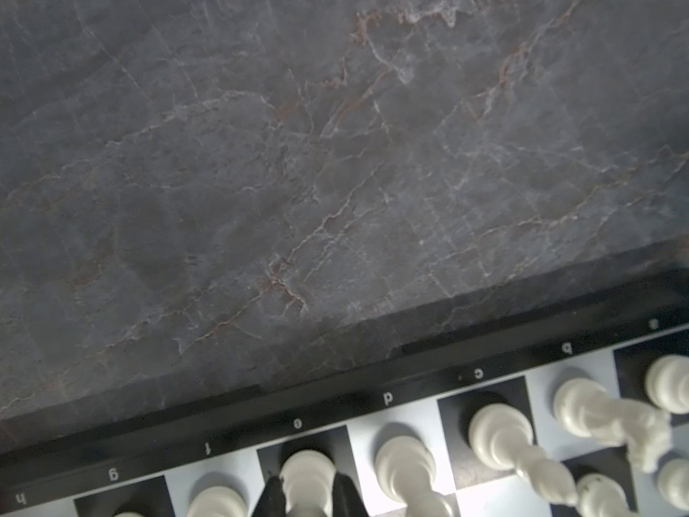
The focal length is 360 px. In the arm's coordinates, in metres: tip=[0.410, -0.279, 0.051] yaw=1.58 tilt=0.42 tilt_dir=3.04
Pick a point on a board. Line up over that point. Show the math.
Board: at (138, 464)
Spot straight below the gripper: (308, 495)
Gap right in the image ≈ -0.055 m
Gap up in the image ≈ -0.004 m
Image right, in the arm's axes = (cos(yaw), sin(yaw)) = (cos(1.58), sin(1.58)) = (-0.009, 1.000)
Image up, in the arm's axes = (-sin(yaw), cos(yaw)) = (-1.000, -0.009)
Move = gap right · image right + gap up · image up = -0.055 · (-0.009, 1.000) + (-0.004) · (-1.000, -0.009) = (0.004, -0.055) m
Target = tip + move = (0.410, -0.279) + (0.004, -0.055) = (0.414, -0.334) m
Distance to move = √(0.004² + (-0.055)²) = 0.055 m
Lined up to begin with (within 0.02 m)? 0.055 ≥ 0.02, so no
